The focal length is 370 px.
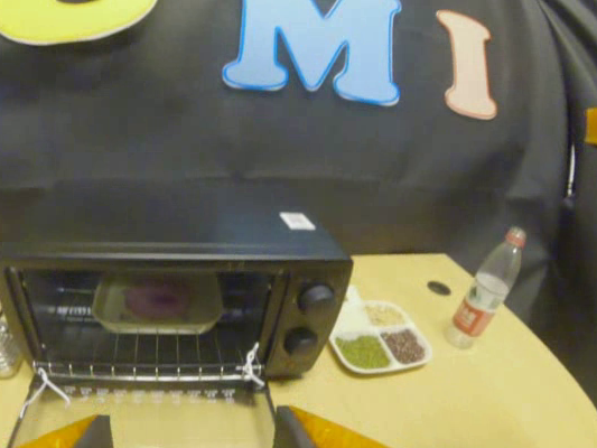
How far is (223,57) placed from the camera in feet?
1.79

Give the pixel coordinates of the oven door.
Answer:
(151, 423)

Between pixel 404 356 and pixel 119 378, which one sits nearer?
pixel 119 378

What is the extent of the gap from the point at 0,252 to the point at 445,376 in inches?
23.34

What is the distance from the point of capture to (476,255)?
0.90 meters

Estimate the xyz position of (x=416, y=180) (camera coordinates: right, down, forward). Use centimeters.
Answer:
(26.9, -11.0, 77.1)

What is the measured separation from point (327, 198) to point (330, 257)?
379 millimetres

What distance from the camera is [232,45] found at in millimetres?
542

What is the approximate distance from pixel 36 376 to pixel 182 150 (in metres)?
0.46

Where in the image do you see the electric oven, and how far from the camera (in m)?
(171, 307), 0.409 m

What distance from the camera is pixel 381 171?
2.410 ft

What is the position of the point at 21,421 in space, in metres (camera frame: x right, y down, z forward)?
(-0.258, 0.227, 0.223)

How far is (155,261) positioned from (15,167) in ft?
1.40

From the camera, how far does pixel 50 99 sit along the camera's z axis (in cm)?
45.0

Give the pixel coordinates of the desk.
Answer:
[472,409]

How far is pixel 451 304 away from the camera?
2.155 feet

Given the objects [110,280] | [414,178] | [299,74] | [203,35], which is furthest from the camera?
[414,178]

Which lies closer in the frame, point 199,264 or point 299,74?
point 199,264

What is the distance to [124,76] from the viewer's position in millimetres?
491

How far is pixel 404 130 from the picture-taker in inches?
28.23
